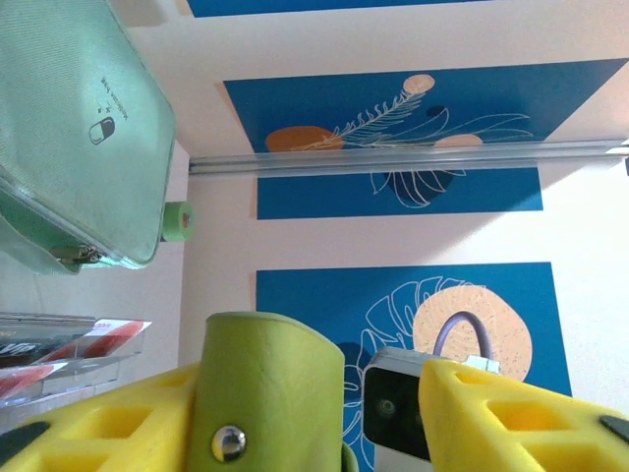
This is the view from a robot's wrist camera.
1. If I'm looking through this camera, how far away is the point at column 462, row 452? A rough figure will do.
7 cm
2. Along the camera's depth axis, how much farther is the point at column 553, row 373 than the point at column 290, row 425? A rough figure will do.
69 cm
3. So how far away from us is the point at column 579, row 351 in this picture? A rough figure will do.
76 cm
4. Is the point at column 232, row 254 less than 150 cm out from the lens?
Yep
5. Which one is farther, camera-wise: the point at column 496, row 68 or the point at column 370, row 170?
The point at column 370, row 170
